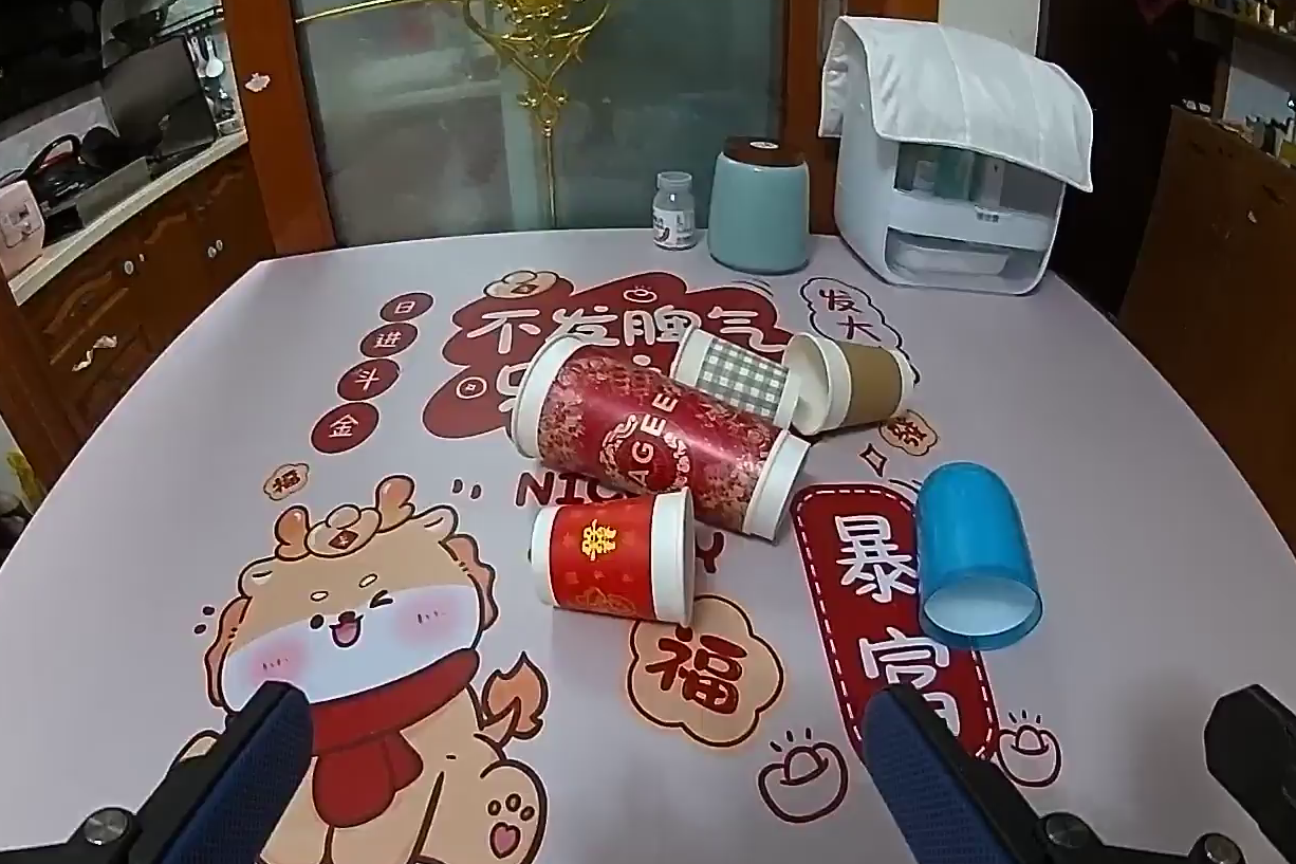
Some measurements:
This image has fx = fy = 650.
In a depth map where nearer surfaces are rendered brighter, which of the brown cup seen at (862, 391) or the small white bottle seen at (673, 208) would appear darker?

the small white bottle

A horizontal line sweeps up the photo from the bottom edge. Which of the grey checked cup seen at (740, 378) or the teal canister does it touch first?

the grey checked cup

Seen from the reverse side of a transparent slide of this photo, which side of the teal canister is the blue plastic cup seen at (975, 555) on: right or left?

left

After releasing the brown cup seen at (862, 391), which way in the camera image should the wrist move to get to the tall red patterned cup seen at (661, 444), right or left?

left

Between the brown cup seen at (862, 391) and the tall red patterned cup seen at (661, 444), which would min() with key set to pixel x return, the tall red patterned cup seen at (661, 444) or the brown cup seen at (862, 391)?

the tall red patterned cup

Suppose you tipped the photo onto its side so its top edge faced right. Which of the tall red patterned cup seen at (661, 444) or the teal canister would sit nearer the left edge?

the tall red patterned cup

